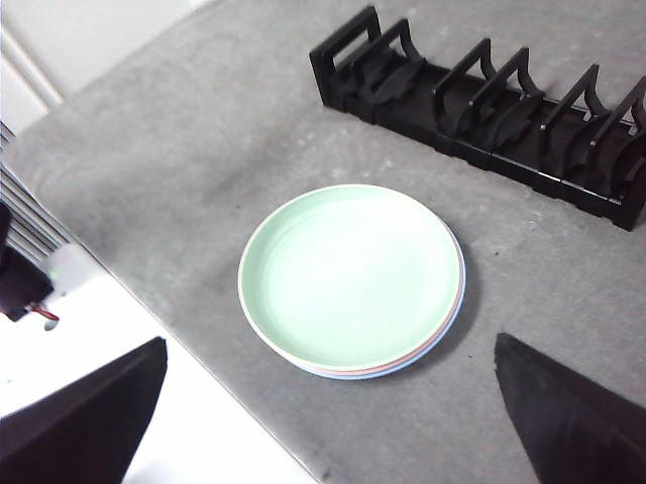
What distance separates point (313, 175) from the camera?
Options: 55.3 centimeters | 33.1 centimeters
55.3 centimeters
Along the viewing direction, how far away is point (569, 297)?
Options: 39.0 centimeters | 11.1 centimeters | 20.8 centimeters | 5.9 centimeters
39.0 centimeters
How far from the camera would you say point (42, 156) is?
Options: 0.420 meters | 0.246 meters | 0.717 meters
0.717 meters
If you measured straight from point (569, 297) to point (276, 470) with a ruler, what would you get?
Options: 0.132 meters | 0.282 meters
0.282 meters
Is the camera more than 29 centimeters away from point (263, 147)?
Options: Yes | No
Yes
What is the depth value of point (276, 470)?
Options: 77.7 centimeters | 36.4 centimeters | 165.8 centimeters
36.4 centimeters
